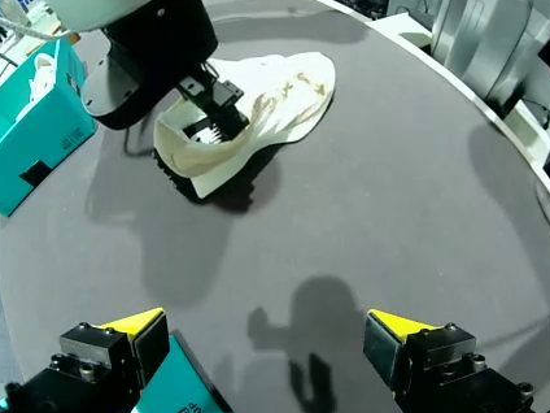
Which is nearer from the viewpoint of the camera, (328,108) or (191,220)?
(191,220)

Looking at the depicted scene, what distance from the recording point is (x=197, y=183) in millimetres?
341

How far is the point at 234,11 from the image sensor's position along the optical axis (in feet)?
1.854

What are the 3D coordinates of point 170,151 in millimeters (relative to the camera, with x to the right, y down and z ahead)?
(-118, -63, 290)

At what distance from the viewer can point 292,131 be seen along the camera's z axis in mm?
367

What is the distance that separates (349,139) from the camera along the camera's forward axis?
1.221 feet

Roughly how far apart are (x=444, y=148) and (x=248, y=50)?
1.308 ft

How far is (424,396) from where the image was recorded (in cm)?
5.8

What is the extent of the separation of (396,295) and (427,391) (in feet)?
0.823

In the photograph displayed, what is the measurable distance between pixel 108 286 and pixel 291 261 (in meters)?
0.253

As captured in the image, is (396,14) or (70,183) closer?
(70,183)

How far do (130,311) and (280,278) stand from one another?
0.663ft

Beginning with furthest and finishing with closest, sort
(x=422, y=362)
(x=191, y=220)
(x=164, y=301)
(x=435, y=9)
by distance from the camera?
1. (x=435, y=9)
2. (x=191, y=220)
3. (x=164, y=301)
4. (x=422, y=362)

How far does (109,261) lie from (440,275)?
1.442ft

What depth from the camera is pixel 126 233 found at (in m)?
0.346

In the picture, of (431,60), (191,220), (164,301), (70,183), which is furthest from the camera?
(431,60)

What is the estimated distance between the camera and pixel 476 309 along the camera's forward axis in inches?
10.33

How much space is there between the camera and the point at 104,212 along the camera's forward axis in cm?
36.3

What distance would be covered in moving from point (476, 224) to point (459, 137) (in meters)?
0.151

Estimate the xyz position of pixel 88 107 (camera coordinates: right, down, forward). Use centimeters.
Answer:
(-14.4, -7.8, 16.7)

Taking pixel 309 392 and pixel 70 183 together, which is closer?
pixel 309 392

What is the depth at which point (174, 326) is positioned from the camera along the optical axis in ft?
0.959

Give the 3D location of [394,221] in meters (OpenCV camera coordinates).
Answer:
(0.149, 0.018, 0.320)
